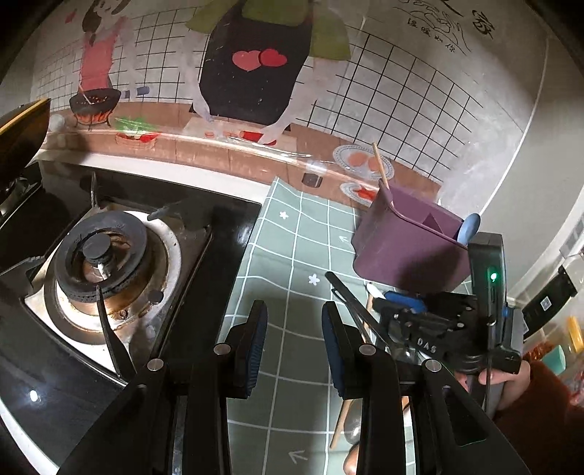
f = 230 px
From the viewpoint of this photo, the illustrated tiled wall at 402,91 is 26 centimetres away.
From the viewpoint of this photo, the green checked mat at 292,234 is 30 centimetres away.
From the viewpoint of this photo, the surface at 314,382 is 17 centimetres away.
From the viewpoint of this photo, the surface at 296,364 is 18 centimetres away.
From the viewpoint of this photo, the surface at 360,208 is 40 centimetres away.
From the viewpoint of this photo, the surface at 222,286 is 21 centimetres away.
